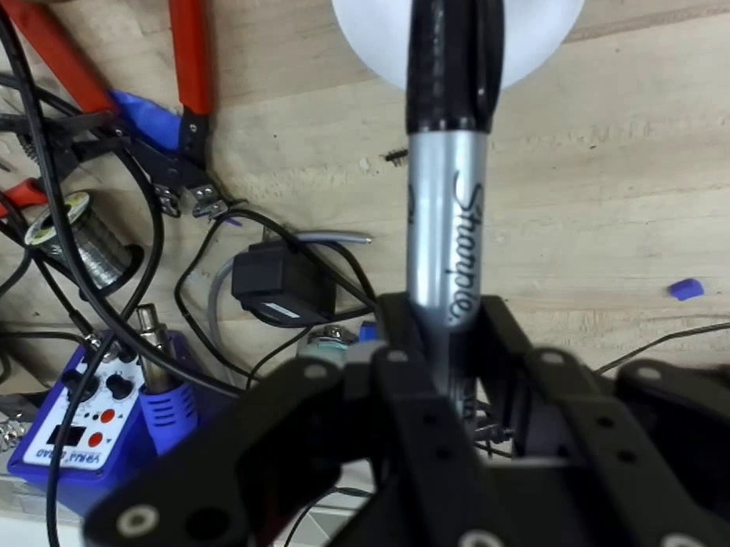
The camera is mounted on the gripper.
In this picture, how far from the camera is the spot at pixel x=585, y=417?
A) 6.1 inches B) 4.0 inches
B)
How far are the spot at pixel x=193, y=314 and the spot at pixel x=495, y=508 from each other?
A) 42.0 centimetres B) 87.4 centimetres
A)
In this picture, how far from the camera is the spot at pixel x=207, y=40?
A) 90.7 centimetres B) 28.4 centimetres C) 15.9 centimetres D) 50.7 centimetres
B)
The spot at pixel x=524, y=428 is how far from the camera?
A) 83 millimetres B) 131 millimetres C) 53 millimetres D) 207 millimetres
B)
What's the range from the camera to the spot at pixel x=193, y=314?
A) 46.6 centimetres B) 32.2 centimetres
A)
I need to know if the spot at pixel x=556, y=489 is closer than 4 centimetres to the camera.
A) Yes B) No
B)
